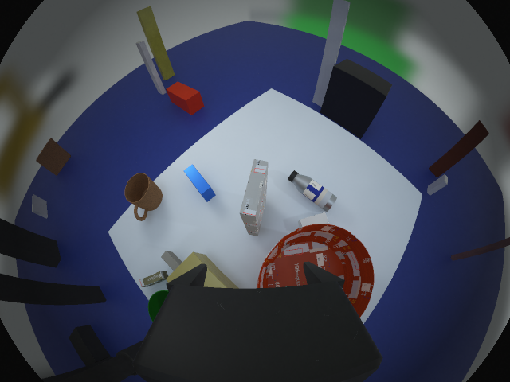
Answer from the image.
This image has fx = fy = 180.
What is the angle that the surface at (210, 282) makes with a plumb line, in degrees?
90
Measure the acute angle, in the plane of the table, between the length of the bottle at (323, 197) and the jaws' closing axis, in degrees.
42
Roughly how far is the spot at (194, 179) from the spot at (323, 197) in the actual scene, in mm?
318
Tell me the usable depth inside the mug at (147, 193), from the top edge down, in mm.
75
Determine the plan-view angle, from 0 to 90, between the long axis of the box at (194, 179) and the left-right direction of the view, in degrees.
49
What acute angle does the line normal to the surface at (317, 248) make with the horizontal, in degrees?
90
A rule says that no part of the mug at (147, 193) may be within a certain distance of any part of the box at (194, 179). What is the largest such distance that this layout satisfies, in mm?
92
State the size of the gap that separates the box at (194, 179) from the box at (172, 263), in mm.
162
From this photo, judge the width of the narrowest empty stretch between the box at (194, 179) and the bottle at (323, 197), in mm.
193
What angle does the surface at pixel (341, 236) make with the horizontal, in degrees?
84
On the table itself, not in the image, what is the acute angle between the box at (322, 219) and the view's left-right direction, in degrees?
14
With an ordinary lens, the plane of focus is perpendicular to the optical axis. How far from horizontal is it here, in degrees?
24
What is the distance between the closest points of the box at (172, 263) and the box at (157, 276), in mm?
29
